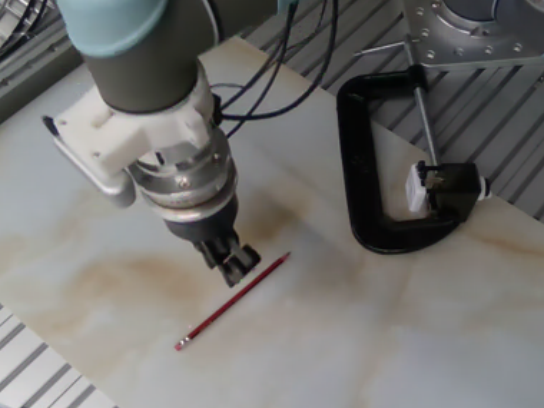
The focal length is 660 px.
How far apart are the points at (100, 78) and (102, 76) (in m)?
0.003
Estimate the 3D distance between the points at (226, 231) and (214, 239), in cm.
1.6
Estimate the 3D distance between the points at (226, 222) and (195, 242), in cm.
8.5
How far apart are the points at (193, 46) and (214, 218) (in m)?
0.19
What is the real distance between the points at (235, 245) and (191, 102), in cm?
18.5
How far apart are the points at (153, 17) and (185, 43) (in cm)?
3.4
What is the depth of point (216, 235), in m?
0.64
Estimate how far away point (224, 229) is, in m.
0.64
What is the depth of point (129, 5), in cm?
42.1
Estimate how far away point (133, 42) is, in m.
0.44
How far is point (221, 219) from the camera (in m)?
0.63
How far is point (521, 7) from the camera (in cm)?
87.9
